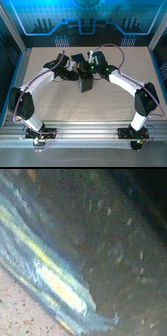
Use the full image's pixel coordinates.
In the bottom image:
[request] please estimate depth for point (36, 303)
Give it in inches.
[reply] 9.0 inches
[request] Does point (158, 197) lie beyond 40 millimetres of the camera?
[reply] yes
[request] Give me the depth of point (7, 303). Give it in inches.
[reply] 8.8 inches
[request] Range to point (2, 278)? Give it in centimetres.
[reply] 22.5 centimetres
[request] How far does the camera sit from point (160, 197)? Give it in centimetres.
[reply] 6.2 centimetres
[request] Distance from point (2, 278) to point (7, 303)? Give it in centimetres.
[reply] 1.7 centimetres
